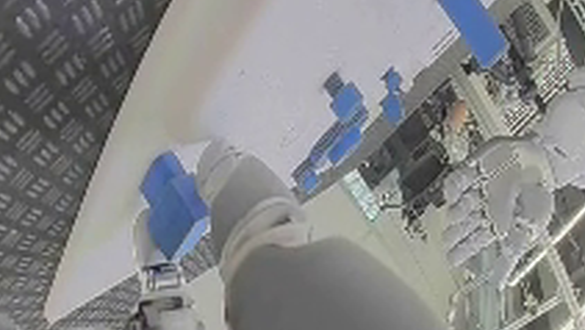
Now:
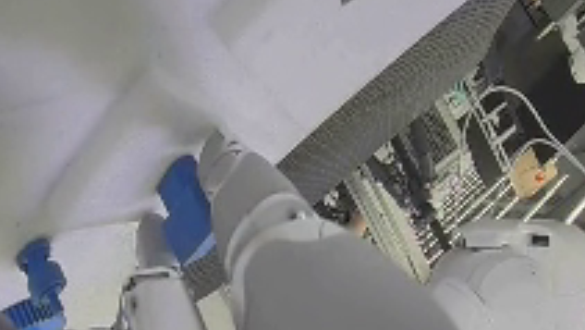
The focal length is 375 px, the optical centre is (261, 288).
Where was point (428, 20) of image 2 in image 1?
out of view
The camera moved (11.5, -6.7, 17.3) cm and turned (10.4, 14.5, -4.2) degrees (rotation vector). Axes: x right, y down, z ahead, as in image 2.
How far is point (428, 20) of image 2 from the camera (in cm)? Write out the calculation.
Match in image 1: out of view, so can't triangulate
Estimated depth ≈ 17.6 cm
